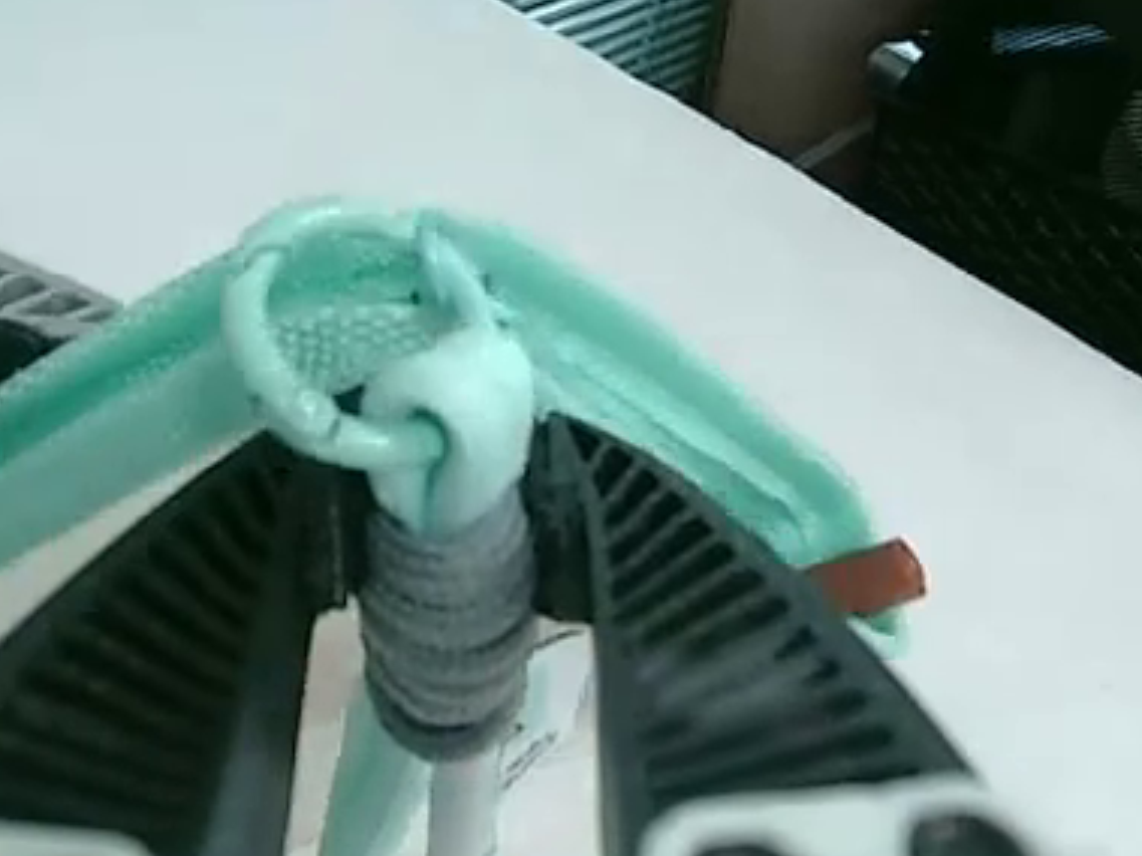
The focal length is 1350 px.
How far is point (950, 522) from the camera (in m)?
0.405
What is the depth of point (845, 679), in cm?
9.5
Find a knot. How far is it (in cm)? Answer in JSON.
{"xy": [447, 619], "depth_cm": 12.3}
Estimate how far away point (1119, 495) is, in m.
0.424
